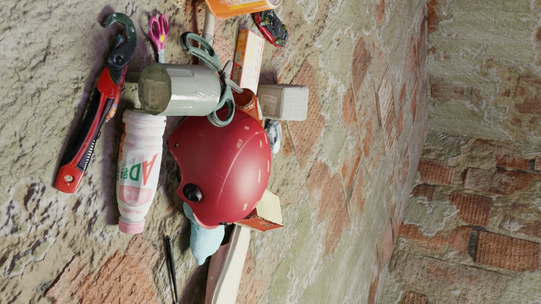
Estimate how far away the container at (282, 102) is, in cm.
114.0
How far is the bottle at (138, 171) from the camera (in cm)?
74.7
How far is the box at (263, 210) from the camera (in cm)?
108.7
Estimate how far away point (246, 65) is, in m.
1.024
